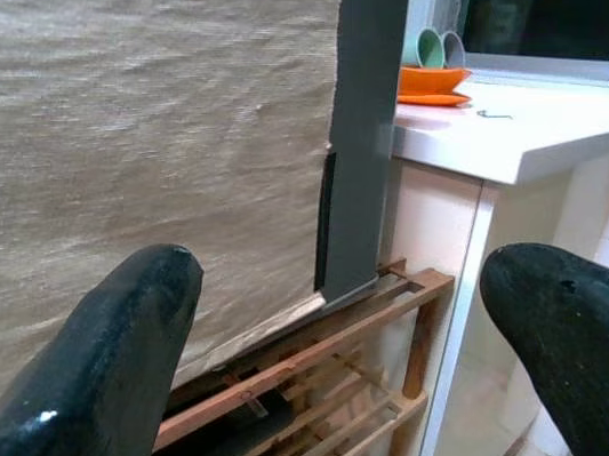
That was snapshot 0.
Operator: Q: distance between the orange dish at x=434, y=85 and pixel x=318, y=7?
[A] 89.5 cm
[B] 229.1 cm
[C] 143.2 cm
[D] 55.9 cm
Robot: [D]
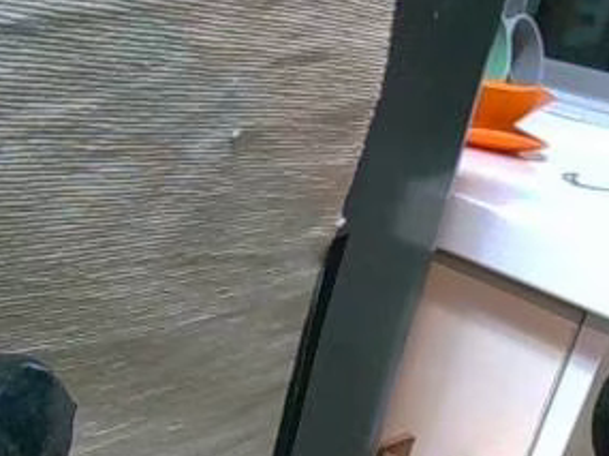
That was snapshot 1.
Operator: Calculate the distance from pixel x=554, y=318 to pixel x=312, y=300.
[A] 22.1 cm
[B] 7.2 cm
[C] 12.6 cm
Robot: [A]
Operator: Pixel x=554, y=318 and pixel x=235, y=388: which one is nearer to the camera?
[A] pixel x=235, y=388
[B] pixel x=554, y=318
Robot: [A]
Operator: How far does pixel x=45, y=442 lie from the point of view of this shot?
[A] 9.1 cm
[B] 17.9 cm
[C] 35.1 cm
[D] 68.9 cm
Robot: [A]
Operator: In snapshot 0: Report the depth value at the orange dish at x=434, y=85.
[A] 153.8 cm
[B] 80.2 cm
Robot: [B]
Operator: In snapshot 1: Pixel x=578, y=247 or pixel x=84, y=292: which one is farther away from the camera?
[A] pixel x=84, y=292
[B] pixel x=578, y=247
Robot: [B]
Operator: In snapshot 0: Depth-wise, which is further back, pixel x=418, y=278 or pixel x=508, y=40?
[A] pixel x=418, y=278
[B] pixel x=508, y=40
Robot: [B]
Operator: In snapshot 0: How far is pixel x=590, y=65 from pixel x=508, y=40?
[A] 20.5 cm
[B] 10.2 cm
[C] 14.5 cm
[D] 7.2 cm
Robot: [A]
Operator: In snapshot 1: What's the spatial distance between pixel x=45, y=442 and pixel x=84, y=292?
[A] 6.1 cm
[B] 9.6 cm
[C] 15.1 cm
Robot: [C]
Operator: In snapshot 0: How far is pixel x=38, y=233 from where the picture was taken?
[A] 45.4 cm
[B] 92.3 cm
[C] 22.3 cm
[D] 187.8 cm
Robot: [C]
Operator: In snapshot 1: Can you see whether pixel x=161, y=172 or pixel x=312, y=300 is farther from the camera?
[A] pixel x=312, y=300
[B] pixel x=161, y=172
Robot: [A]
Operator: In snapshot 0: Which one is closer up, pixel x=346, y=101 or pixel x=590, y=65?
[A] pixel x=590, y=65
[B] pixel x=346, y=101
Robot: [B]
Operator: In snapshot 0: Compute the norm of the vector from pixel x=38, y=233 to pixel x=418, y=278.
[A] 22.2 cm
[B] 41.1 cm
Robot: [B]
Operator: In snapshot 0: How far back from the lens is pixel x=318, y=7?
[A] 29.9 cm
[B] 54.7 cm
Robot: [A]
